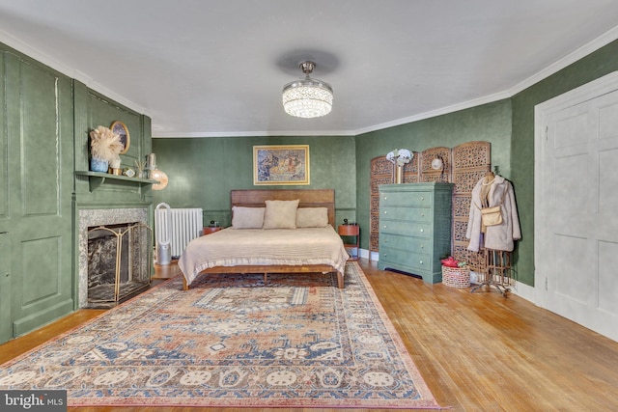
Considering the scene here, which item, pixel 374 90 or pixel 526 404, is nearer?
pixel 526 404

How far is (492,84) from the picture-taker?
350 cm

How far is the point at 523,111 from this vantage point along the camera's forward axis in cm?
347

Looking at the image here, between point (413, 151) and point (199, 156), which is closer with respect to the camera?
point (413, 151)

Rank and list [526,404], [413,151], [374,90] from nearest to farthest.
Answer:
[526,404] → [374,90] → [413,151]

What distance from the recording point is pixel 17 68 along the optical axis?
2512mm

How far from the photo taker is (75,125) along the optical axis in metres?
3.14

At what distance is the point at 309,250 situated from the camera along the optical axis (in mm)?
3658

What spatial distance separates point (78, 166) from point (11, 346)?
5.89ft

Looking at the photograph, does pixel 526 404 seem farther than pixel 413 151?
No

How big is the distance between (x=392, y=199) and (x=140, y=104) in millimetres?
4053

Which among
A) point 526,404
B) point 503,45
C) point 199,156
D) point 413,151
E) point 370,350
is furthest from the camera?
point 199,156

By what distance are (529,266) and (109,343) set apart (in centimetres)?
431

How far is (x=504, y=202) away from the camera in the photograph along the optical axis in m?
3.56

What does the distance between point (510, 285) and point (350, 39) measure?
3.42m

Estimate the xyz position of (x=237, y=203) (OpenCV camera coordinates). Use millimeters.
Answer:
(-1460, -59, 5852)

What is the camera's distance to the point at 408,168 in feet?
16.4

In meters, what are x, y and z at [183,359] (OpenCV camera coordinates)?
(-0.89, 1.10, 2.06)

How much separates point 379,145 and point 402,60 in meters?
2.63

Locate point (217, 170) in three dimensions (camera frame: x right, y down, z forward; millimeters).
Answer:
(-1864, -730, 5891)

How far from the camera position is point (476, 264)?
3975mm

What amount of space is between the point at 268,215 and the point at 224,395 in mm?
3645

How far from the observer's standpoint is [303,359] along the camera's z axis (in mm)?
2049
